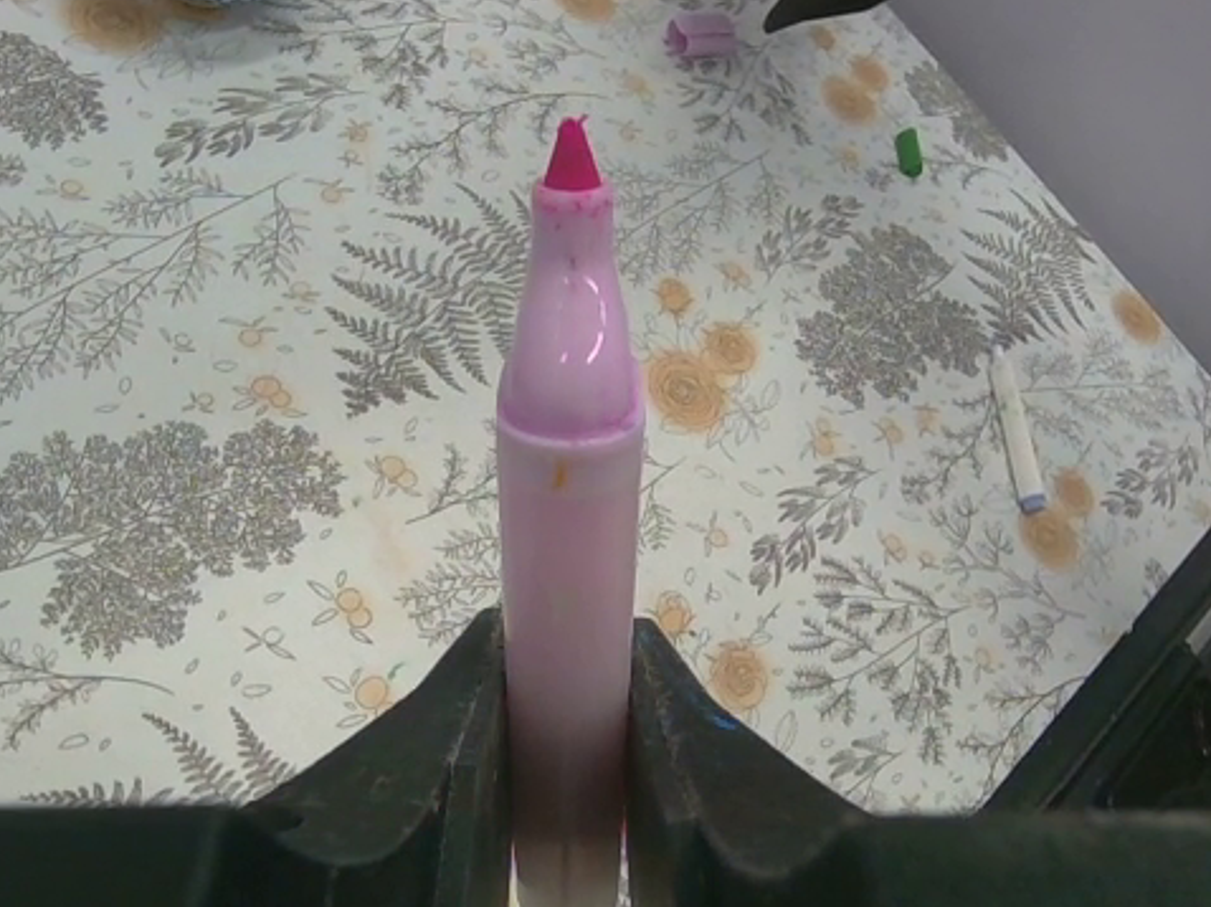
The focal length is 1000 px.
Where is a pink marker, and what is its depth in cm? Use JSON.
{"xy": [573, 381], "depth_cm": 9.0}
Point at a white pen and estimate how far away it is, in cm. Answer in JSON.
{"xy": [1012, 411], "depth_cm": 56.0}
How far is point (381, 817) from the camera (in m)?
0.075
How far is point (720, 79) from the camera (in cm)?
59.1
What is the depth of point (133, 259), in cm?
40.3
